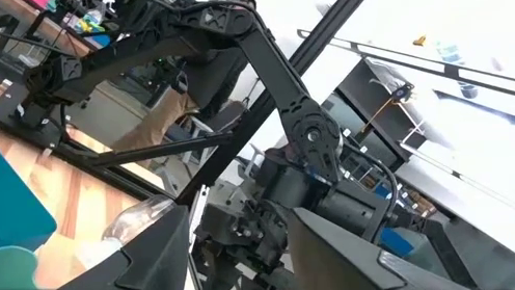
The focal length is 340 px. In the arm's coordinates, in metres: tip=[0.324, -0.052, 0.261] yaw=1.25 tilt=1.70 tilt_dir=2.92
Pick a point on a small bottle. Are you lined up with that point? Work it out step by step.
Small bottle: at (139, 216)
Going straight down, the gripper lands: below the image
Error right in the image ≈ -0.016 m
Error up in the image ≈ 0.406 m
Image right, in the arm's axes = (cos(yaw), sin(yaw)) = (cos(1.25), sin(1.25)) = (0.315, 0.949)
Image up, in the arm's axes = (-sin(yaw), cos(yaw)) = (-0.949, 0.315)
Move = error right × image right + error up × image up = -0.016 × (0.315, 0.949) + 0.406 × (-0.949, 0.315) = (-0.390, 0.113) m
New position = tip + move = (0.324, -0.052) + (-0.390, 0.113) = (-0.066, 0.061) m
Length of the move = √((-0.390)² + 0.113²) = 0.406 m
Lined up (within 0.02 m)? 0.406 ≥ 0.02, so no
